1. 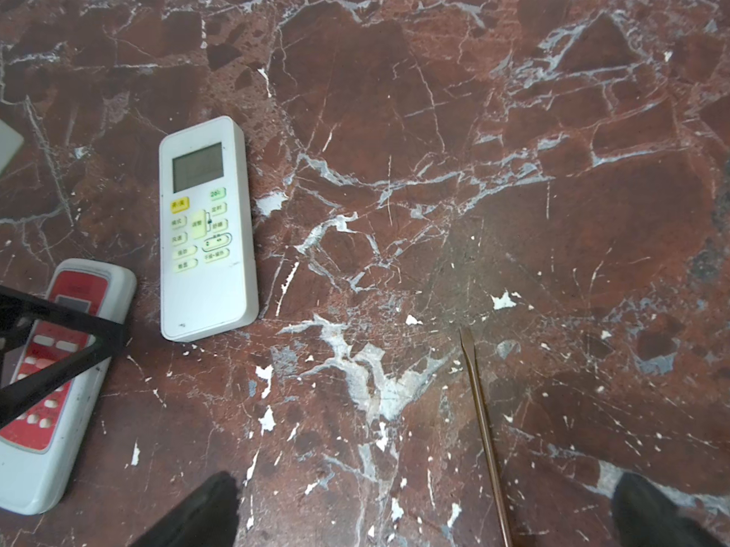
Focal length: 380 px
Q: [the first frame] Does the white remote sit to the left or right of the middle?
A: Left
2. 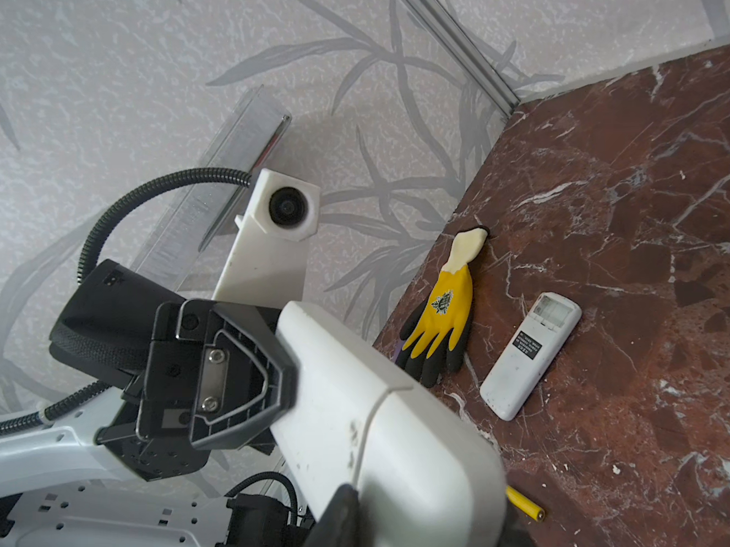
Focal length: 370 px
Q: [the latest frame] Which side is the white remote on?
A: Right
